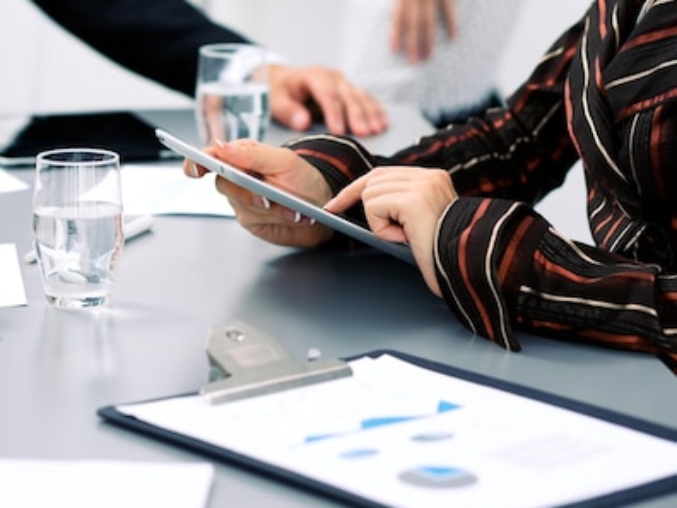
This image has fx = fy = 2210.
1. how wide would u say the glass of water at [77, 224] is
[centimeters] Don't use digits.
six centimetres
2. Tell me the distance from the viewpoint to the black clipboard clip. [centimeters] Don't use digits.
one hundred forty-six centimetres
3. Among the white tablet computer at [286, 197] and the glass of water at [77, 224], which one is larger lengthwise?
the white tablet computer
